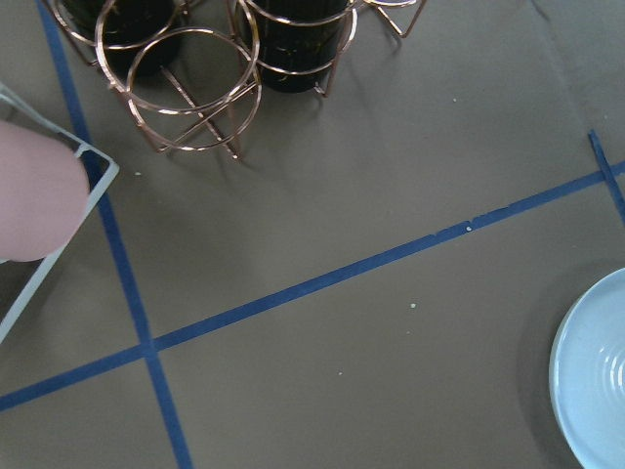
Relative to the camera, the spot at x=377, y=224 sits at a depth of 13.5 inches.
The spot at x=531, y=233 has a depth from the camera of 14.1 inches.
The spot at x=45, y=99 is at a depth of 12.7 inches.
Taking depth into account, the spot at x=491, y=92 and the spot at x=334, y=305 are 8.5 inches apart.
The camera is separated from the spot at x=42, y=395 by 11.8 inches.
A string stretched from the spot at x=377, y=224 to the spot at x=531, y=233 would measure 4.9 inches.
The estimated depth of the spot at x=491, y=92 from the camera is 14.5 inches.
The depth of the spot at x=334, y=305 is 13.1 inches.
